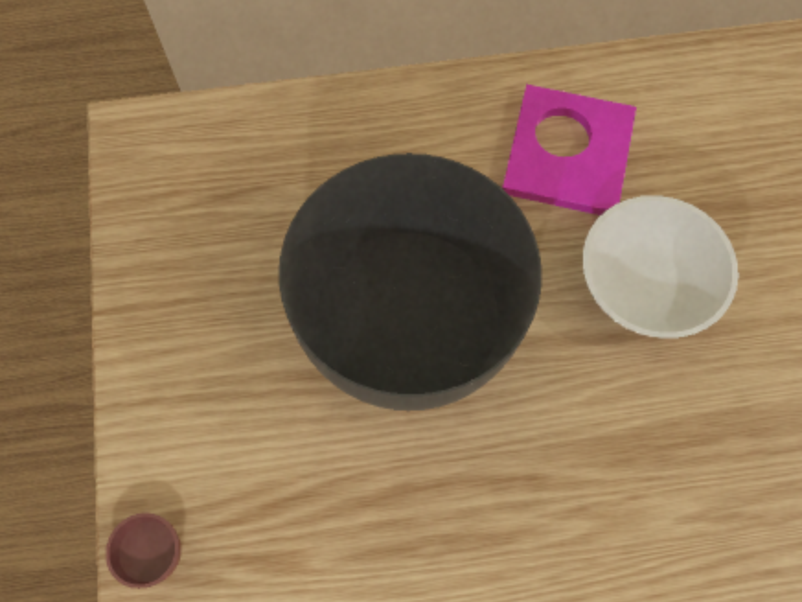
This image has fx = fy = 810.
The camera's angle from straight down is 21 deg.
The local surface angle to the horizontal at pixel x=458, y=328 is 0 deg.
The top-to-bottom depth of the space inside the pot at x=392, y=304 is 0.065 m.
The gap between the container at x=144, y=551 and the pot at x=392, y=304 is 0.105 m.
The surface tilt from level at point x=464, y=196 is 85 deg.
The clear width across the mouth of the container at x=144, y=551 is 0.032 m.
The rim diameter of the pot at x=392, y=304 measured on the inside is 0.122 m.
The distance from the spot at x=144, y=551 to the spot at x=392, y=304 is 0.182 m.
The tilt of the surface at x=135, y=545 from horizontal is 0 deg.
